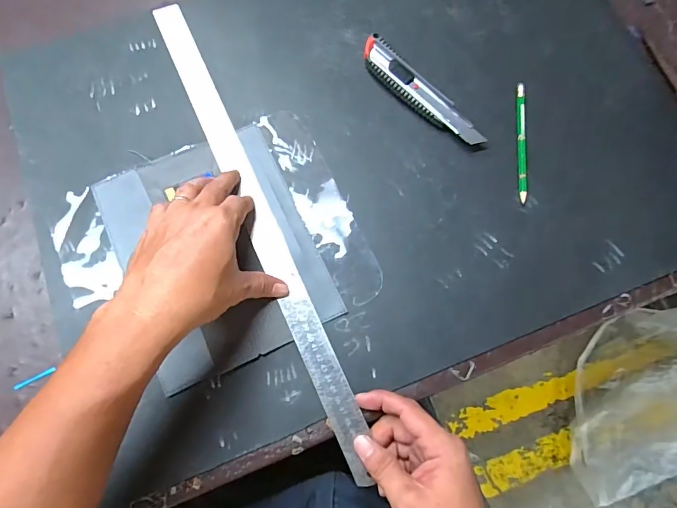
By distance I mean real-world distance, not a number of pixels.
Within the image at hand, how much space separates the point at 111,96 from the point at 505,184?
423 millimetres

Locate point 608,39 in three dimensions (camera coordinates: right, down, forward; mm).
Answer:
(315, -250, 492)

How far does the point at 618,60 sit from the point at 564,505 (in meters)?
1.071

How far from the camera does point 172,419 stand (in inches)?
14.46

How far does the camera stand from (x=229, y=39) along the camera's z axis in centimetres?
47.2

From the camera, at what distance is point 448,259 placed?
40.9 centimetres

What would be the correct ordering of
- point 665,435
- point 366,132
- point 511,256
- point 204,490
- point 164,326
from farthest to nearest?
point 665,435, point 366,132, point 511,256, point 204,490, point 164,326

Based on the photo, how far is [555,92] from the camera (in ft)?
1.523

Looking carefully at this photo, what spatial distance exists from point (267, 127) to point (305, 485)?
366 mm

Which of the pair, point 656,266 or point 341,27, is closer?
point 656,266

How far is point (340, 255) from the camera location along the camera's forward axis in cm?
40.7

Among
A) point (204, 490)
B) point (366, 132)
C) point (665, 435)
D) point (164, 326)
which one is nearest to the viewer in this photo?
point (164, 326)

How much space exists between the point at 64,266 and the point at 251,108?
241 mm

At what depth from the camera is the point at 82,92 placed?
1.470ft

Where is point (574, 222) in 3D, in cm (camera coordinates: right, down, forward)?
(23.8, -3.2, 42.6)

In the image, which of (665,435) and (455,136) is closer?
(455,136)

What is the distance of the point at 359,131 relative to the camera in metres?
0.452

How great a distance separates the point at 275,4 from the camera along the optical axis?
502 millimetres

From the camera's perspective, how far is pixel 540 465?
3.571 feet

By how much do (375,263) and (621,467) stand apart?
1.032m

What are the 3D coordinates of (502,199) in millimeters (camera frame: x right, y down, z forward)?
(166, -55, 427)

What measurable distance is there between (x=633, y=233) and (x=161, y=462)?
0.487 m
